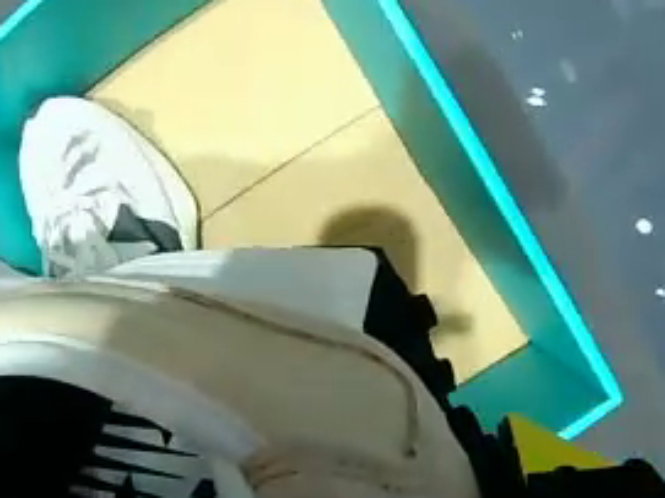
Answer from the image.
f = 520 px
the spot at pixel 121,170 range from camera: 0.335 m
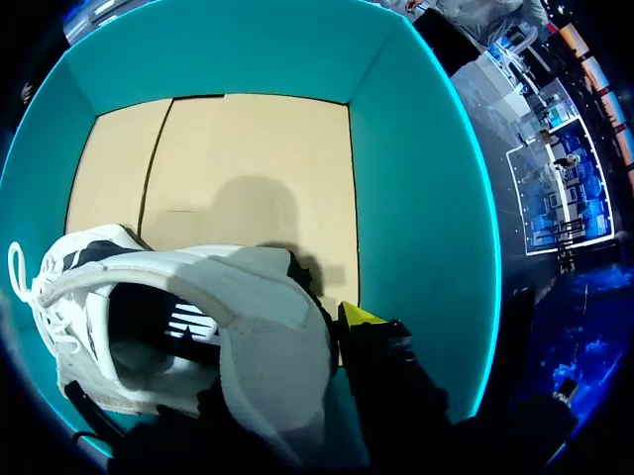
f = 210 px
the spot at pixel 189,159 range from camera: 0.165 m
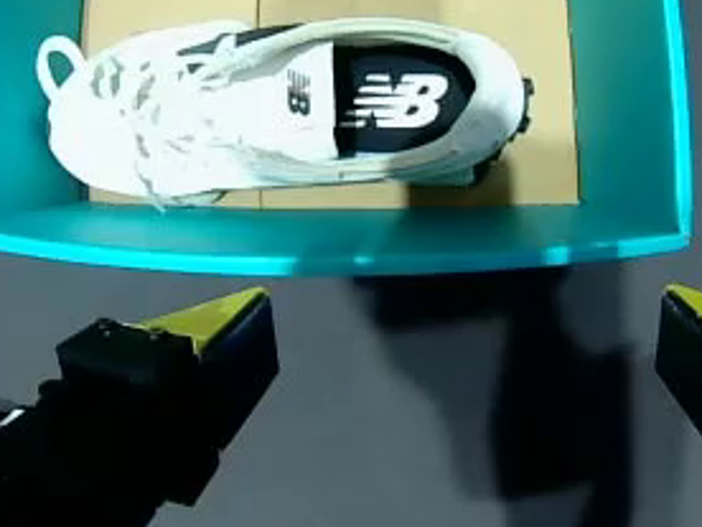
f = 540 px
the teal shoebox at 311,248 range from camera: 0.236 m
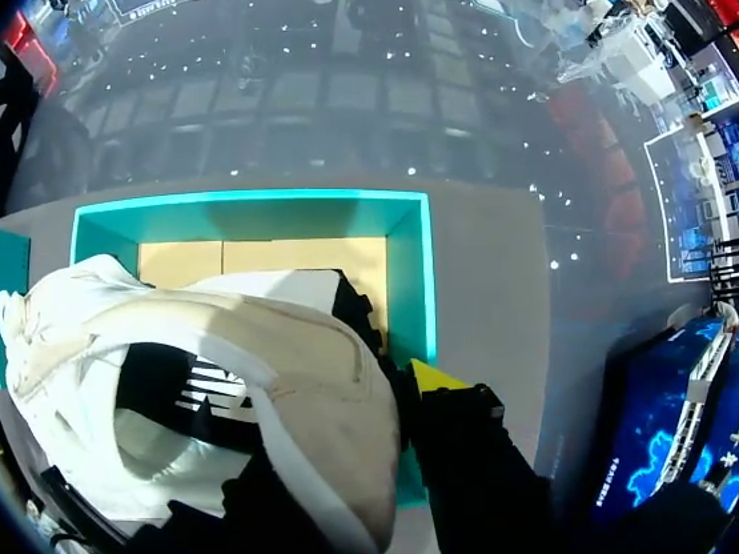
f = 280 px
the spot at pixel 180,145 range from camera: 0.326 m
